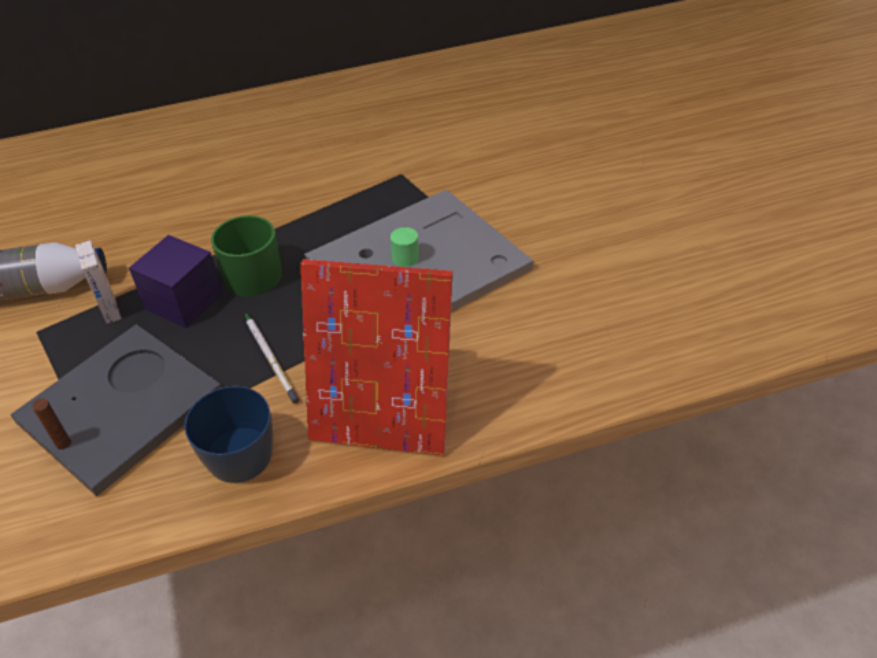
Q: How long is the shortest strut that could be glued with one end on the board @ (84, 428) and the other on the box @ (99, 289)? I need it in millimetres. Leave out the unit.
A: 32
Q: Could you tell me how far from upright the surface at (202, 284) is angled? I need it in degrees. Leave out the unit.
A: 0
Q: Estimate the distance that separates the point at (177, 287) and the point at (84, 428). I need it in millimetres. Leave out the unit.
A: 163
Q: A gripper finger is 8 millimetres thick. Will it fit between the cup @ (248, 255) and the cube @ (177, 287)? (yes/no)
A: no
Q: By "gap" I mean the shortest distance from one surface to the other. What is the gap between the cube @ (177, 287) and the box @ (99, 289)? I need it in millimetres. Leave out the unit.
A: 26
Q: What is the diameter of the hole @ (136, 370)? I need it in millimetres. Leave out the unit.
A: 55
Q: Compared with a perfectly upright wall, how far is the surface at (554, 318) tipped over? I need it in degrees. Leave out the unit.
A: 90
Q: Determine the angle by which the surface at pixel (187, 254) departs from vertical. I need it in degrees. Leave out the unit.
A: 90
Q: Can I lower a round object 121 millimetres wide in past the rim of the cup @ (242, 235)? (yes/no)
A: no
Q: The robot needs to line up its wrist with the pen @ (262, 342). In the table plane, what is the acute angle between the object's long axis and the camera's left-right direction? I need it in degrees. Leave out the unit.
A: 60
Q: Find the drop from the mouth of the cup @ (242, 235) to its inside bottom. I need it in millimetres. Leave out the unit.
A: 52
